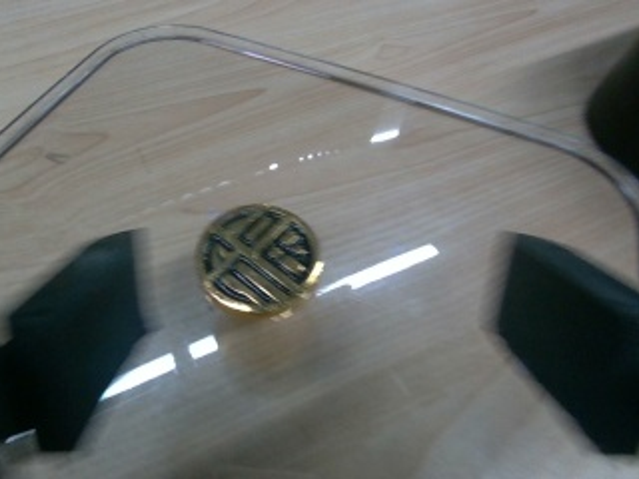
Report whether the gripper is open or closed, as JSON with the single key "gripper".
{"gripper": "open"}

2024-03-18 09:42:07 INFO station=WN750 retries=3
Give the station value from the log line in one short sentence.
The station value is WN750.

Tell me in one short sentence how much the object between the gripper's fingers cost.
The photo can't show what it cost, so I can't tell.

i need the depth for the knob at pixel column 262, row 258
[cm] Number only.
11

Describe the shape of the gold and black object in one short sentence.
It is round, like a disc.

What's the distance to the spot at pixel column 182, row 336 from the camera position? [cm] Number only.
13

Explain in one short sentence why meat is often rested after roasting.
Resting lets the juices settle back into the meat, so less is lost when it is cut.

